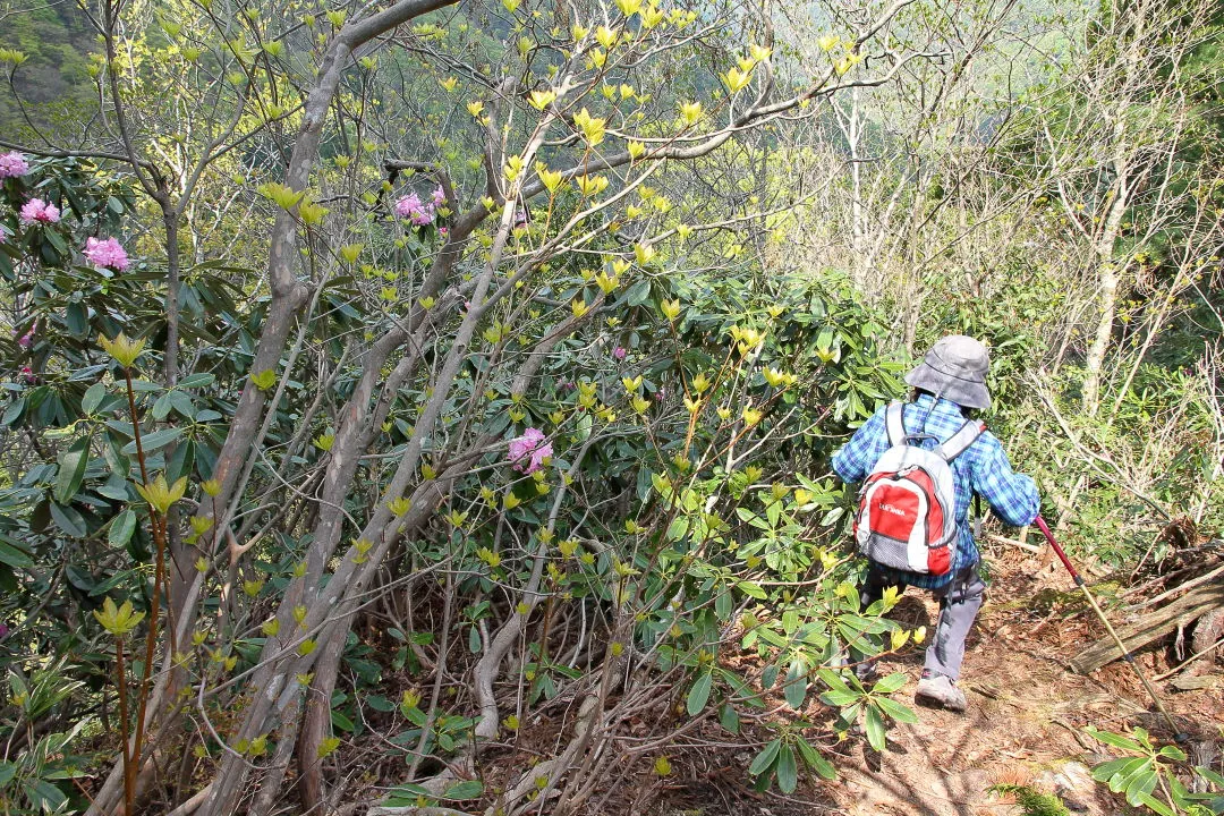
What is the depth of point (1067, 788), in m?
2.527
